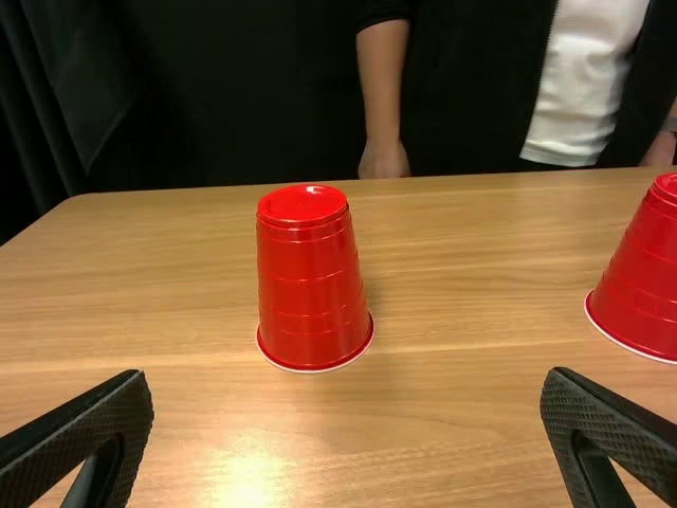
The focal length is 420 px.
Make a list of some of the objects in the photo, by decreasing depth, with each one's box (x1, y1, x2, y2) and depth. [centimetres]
black curtain: [0, 0, 365, 216], 63.9 cm
red plastic cup: [585, 174, 677, 363], 29.2 cm
red plastic cup: [257, 184, 374, 373], 27.8 cm

